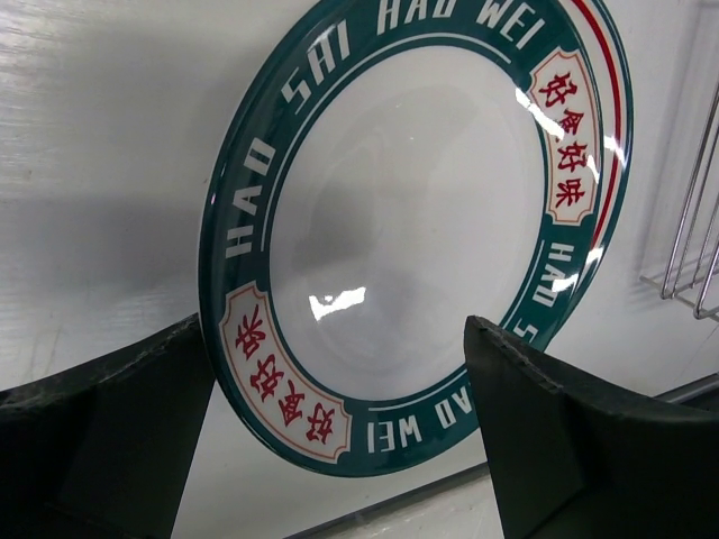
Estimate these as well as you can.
Depth of the spot at (555,213) from the viewer? Report lengths in m. Tell me briefly.
Answer: The depth is 0.239 m.
Estimate the distance that separates the spot at (373,366) and the spot at (555,213). Report lengths in m. Tell me briefly.
Answer: Somewhere around 0.129 m.
Estimate how far from the lens the spot at (281,416) is. Report lengths in m. Tell me briefly.
Answer: Estimated at 0.176 m.
How far would I have to move to get from the spot at (281,416) to the spot at (207,90) in a straight line? Report lengths in m. Tell me briefly.
Answer: Somewhere around 0.124 m.
Which of these two is further from the camera: the spot at (531,429), the spot at (411,451)? Tell me briefly.
Answer: The spot at (411,451).
From the camera, how far is the spot at (207,90)? Report lengths in m. Tell me briefly.
Answer: Somewhere near 0.150 m.
From this vantage point, how far off is the spot at (435,428)? Report lengths in m. Tell me briefly.
Answer: Somewhere near 0.230 m.
